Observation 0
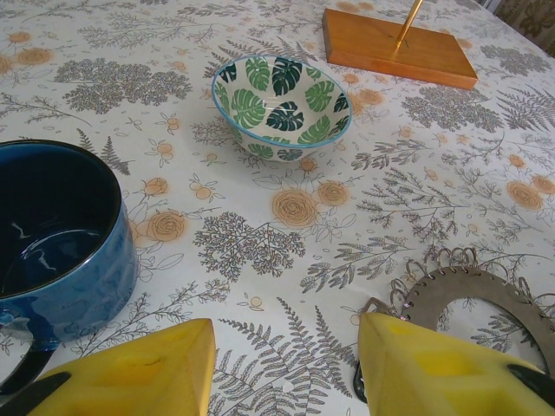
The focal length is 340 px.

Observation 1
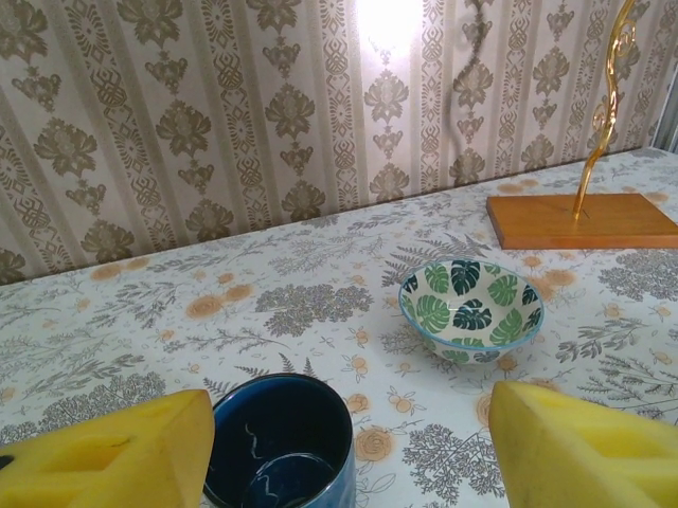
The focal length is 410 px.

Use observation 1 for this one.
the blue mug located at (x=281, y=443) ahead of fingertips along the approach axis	0.132 m
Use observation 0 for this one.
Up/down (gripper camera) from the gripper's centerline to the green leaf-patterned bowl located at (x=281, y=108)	up
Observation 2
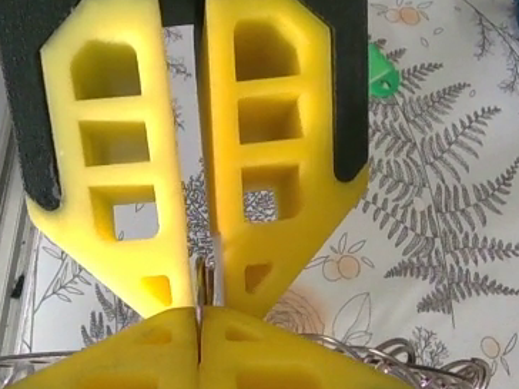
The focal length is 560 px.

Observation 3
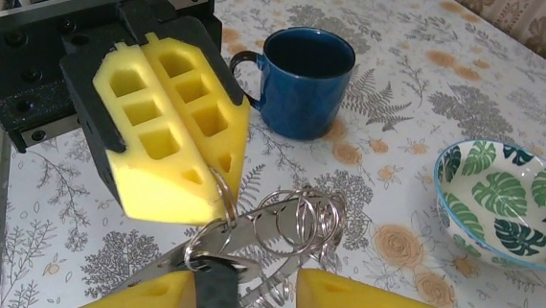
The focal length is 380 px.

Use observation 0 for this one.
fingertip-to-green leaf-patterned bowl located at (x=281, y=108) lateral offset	0.002 m to the left
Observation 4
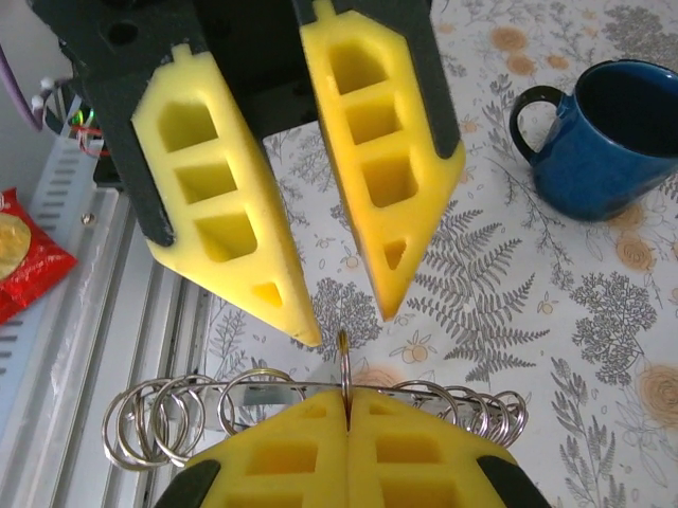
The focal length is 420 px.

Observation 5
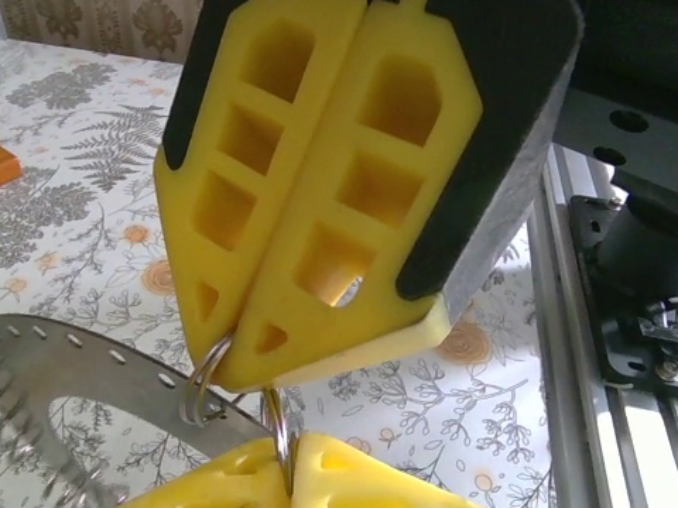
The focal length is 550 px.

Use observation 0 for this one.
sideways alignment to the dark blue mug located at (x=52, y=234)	0.153 m to the left
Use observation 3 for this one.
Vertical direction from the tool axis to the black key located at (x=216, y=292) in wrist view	down
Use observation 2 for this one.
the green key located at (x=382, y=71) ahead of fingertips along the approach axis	0.214 m
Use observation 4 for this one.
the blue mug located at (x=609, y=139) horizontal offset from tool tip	0.167 m to the right
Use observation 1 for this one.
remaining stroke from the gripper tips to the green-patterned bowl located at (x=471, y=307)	0.279 m
